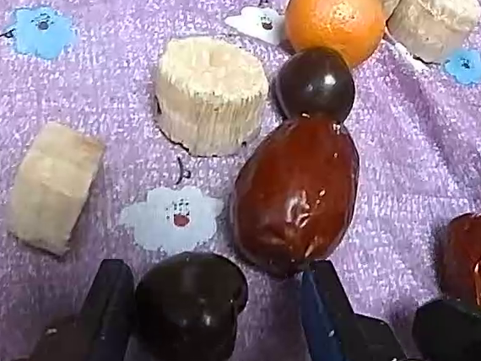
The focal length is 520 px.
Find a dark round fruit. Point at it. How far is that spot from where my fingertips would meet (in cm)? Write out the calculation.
Where the fingertips would meet: at (217, 274), depth ≈ 13.1 cm
Dark round fruit: at (191, 311), depth ≈ 10.7 cm
Forward = object depth − fingertip depth = 10.7 − 13.1 = -2.4 cm
Right of the fingertips ≈ -0.6 cm
Down from the fingertips ≈ 0.2 cm
Distance = √(forward² + right² + down²) = √((-2.4)² + (-0.6)² + 0.2²) = 2.5 cm
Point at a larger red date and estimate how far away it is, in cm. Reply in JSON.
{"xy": [296, 196], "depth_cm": 12.5}
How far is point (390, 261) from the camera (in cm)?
14.7
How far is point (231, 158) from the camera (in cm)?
15.9
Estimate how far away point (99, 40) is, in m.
0.178
